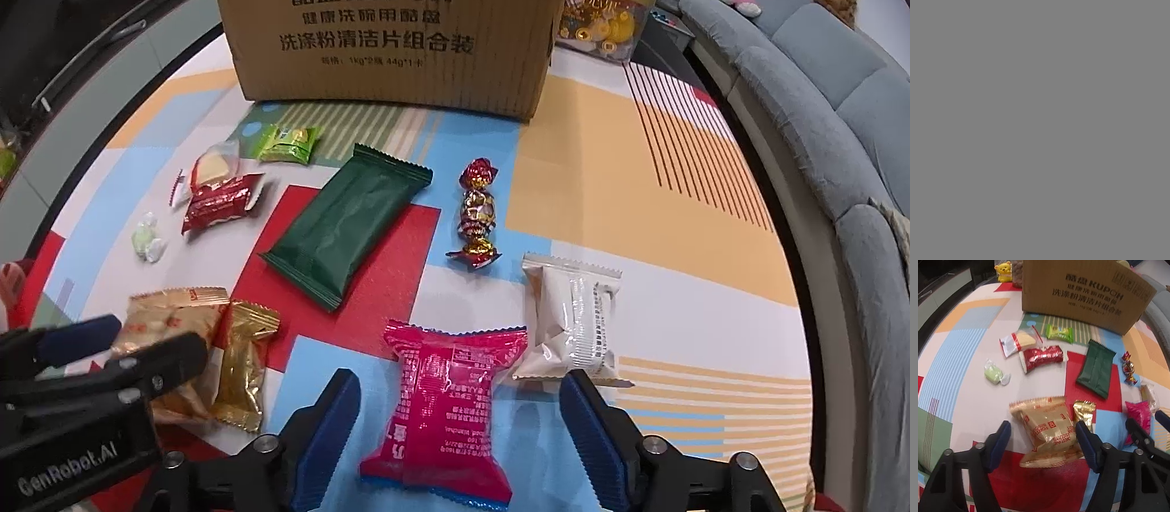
Relative to the camera, the gold biscuit pack located at (1047, 430) sits at a depth of 9.6 centimeters.
The spot at pixel (1078, 311) appears at a camera distance of 18.5 centimeters.
In camera coordinates, the spot at pixel (1006, 294) has a depth of 24.0 centimeters.
From the viewpoint of this photo, the spot at pixel (1119, 432) is 13.9 centimeters away.
